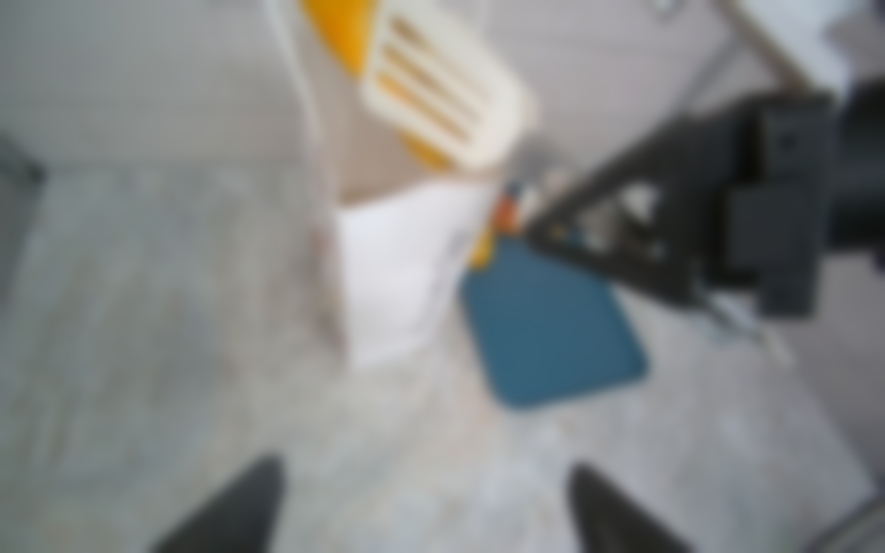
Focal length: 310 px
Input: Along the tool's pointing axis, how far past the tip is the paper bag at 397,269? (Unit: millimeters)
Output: 159 millimeters
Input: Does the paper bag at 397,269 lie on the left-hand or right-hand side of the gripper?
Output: left
